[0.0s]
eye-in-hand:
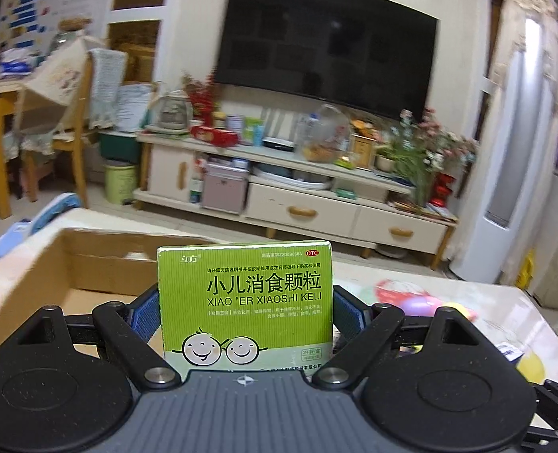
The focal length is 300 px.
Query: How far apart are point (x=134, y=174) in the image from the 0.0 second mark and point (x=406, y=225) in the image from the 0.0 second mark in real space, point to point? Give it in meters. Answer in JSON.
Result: {"answer_m": 1.39}
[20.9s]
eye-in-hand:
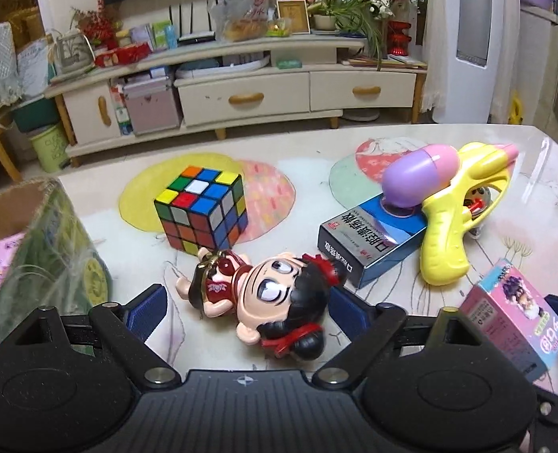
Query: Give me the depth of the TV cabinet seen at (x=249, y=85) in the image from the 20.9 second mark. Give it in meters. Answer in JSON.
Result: {"answer_m": 1.06}
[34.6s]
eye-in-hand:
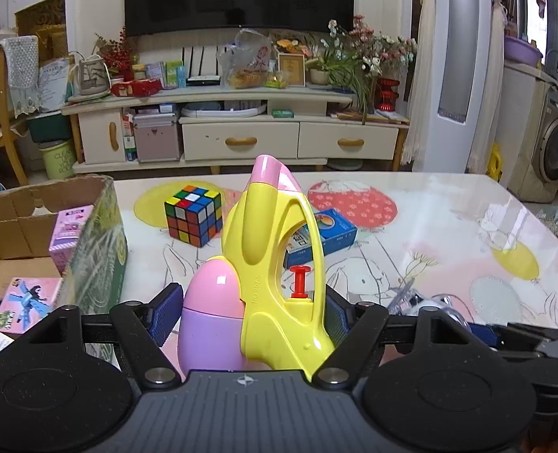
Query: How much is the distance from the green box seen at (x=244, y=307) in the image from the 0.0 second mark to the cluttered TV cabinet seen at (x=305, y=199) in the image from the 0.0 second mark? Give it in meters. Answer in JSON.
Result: {"answer_m": 1.24}
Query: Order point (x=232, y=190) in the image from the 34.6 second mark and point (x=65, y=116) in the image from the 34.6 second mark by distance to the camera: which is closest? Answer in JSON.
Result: {"answer": "point (x=232, y=190) in the image from the 34.6 second mark"}
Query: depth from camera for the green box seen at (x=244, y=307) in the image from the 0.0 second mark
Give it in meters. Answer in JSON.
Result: {"answer_m": 0.12}
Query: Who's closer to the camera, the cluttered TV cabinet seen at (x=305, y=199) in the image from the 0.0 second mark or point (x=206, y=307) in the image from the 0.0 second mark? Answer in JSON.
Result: {"answer": "point (x=206, y=307) in the image from the 0.0 second mark"}
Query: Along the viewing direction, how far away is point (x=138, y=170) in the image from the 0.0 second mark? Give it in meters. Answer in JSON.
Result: {"answer_m": 1.41}
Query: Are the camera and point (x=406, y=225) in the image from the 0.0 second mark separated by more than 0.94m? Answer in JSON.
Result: {"answer": true}
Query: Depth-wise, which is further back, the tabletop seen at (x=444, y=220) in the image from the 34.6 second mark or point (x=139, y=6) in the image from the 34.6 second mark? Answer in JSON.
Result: {"answer": "point (x=139, y=6) in the image from the 34.6 second mark"}
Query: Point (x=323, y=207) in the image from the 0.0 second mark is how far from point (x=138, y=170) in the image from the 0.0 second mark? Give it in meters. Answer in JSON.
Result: {"answer_m": 0.95}
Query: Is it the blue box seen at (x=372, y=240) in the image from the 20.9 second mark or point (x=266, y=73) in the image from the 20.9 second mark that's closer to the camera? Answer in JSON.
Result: {"answer": "blue box seen at (x=372, y=240) in the image from the 20.9 second mark"}
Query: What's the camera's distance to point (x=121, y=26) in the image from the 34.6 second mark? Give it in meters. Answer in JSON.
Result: {"answer_m": 1.10}
